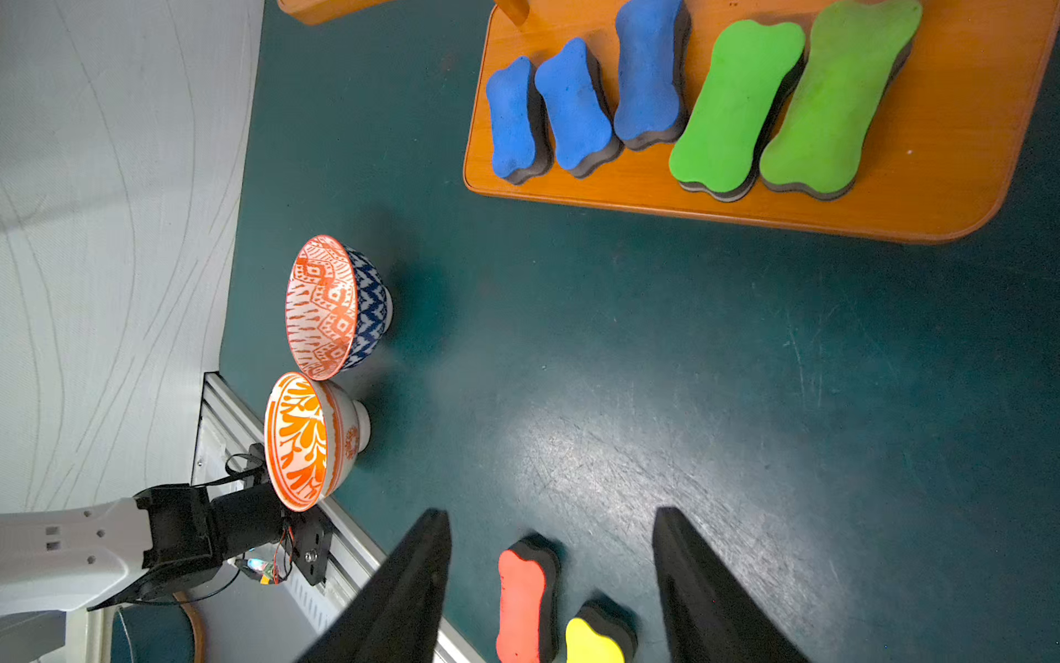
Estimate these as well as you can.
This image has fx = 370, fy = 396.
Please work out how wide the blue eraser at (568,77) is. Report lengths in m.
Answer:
0.036
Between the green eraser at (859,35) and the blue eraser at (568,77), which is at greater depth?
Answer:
blue eraser
